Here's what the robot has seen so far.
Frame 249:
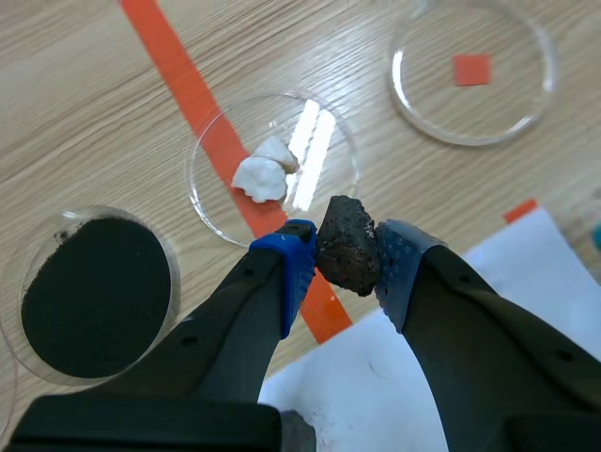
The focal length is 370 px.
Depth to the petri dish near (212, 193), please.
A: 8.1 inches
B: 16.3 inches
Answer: A: 8.1 inches
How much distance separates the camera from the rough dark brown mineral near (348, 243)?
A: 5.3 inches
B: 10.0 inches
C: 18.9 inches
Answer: A: 5.3 inches
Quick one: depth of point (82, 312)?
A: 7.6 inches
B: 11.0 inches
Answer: A: 7.6 inches
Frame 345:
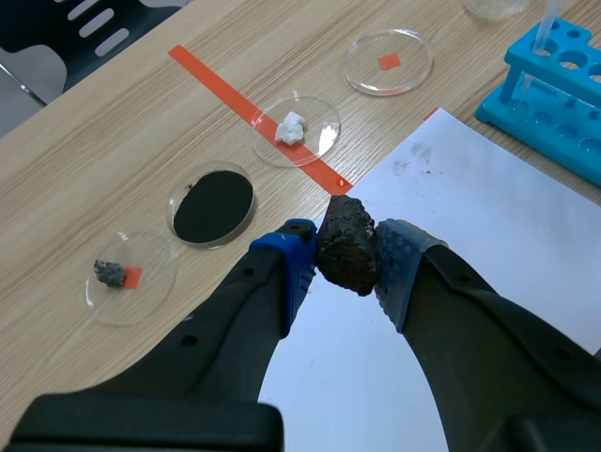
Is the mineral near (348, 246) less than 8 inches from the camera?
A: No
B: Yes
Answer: B: Yes
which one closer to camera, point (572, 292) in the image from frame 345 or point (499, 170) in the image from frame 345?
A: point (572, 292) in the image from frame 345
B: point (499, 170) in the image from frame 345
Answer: A: point (572, 292) in the image from frame 345
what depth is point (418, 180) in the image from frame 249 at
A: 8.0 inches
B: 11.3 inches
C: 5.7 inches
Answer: A: 8.0 inches
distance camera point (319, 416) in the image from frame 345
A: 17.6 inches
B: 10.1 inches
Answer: B: 10.1 inches
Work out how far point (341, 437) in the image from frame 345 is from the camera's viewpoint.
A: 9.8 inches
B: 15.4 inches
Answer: A: 9.8 inches
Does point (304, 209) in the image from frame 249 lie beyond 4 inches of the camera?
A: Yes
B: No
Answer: A: Yes
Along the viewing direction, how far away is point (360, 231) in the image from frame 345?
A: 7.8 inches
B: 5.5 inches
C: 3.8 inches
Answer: B: 5.5 inches
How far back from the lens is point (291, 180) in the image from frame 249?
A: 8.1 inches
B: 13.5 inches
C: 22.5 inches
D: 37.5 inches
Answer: A: 8.1 inches
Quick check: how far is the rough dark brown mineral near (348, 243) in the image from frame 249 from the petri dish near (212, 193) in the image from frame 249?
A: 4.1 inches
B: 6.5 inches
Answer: A: 4.1 inches
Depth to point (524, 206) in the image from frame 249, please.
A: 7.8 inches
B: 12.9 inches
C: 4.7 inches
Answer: A: 7.8 inches
